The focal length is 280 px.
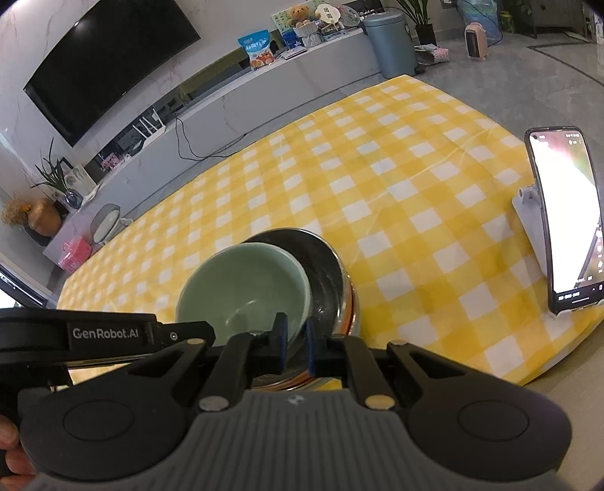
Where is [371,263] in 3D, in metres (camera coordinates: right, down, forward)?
(0.075, 0.009, 0.284)

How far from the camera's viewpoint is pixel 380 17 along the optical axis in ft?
3.408

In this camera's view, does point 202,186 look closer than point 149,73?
Yes

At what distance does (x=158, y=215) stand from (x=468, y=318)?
0.596m

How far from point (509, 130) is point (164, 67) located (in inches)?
74.20

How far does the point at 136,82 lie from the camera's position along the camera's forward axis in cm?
129.7

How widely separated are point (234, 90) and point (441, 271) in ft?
5.135

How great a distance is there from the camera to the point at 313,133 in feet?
1.580

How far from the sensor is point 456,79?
1.104 metres

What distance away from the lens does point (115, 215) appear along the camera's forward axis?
4.591ft

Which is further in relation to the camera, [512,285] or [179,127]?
[179,127]

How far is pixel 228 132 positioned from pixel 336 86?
711 millimetres

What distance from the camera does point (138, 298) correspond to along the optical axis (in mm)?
429

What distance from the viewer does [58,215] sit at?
1.778 metres

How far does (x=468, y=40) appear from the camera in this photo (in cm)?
107.6

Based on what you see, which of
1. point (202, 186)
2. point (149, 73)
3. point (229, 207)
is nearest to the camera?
point (229, 207)

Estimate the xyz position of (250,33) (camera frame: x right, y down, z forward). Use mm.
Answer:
(-290, -1355, 1331)

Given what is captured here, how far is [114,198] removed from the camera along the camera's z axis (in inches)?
65.86

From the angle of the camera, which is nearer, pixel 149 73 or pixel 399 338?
pixel 399 338

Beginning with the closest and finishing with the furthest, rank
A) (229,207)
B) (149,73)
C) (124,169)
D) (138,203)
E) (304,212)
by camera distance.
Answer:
(304,212)
(229,207)
(149,73)
(124,169)
(138,203)

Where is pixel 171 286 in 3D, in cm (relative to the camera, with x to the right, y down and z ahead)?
(-19.4, 4.9, 40.5)

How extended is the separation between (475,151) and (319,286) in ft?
0.983

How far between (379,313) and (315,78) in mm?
1596
